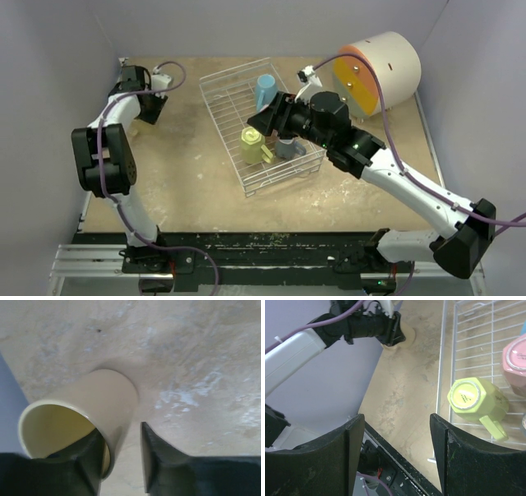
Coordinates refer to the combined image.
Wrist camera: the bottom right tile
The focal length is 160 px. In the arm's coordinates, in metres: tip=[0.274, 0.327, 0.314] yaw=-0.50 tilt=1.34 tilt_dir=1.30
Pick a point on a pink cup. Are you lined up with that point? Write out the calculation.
Pink cup: pixel (515, 361)
Going straight down, the gripper lands at: (493, 441)
Gap right in the image ≈ 0.088 m
Gap up in the image ≈ 0.087 m
Image right, in the arm's axes = (cos(yaw), sin(yaw)) = (cos(-0.50), sin(-0.50)) = (0.878, -0.479)
Image up, in the arm's axes = (-sin(yaw), cos(yaw)) = (0.479, 0.878)
Move = gap right × image right + gap up × image up = 0.088 × (0.878, -0.479) + 0.087 × (0.479, 0.878) = (0.119, 0.034) m
New position = tip + move = (0.274, 0.327) + (0.119, 0.034) = (0.393, 0.361) m
Length of the move = √(0.119² + 0.034²) = 0.124 m
Lined up (within 0.02 m)? 0.124 ≥ 0.02, so no
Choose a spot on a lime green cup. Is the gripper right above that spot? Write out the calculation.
Lime green cup: pixel (473, 398)
Going straight down, the gripper lands at: (493, 441)
Gap right in the image ≈ 0.024 m, ignoring height (the point only appears left of the landing spot because of the viewpoint)
Gap up in the image ≈ 0.051 m
Image right, in the arm's axes = (cos(yaw), sin(yaw)) = (cos(-0.50), sin(-0.50)) = (0.878, -0.479)
Image up, in the arm's axes = (-sin(yaw), cos(yaw)) = (0.479, 0.878)
Move = gap right × image right + gap up × image up = 0.024 × (0.878, -0.479) + 0.051 × (0.479, 0.878) = (0.046, 0.033) m
New position = tip + move = (0.274, 0.327) + (0.046, 0.033) = (0.320, 0.360) m
Length of the move = √(0.046² + 0.033²) = 0.057 m
Lined up (within 0.02 m)? 0.057 ≥ 0.02, so no
